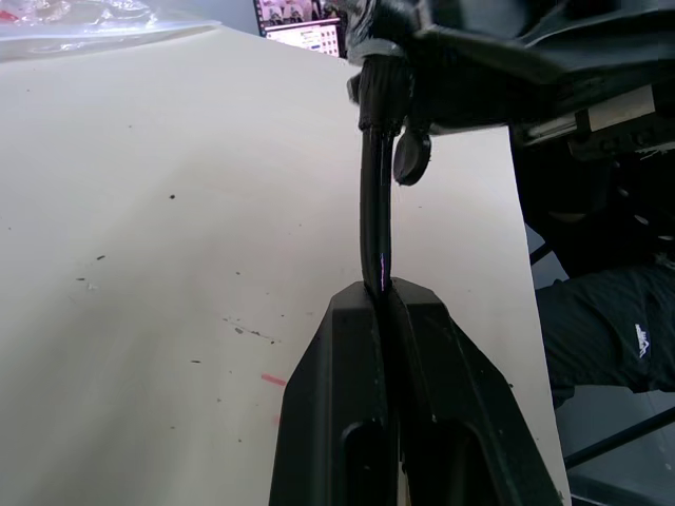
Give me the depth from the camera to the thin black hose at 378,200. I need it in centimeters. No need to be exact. Looks like 9 centimeters.
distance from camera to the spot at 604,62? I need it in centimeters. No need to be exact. Depth: 7 centimeters.
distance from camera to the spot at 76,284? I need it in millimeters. Looks like 194 millimeters.
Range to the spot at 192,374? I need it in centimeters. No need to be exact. About 17 centimeters from the camera.
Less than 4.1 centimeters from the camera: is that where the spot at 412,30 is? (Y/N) N
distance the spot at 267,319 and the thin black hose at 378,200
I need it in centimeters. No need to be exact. About 13 centimeters.
